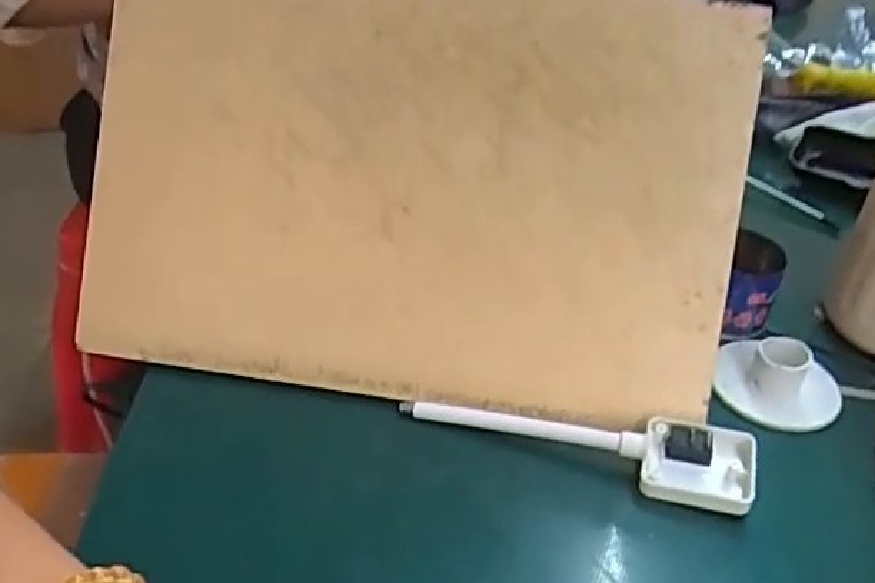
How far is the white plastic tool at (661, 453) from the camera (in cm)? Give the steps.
Opposite edges: (399, 406), (755, 477)
Actual span across the line of sight ~ 16.6 cm
Apparent span = sqrt((755 - 399)**2 + (477 - 406)**2) = 363 px
Focal length ~ 850 px
Distance = focal length * actual span / apparent span = 850 * 16.6 / 363 = 38.9 cm
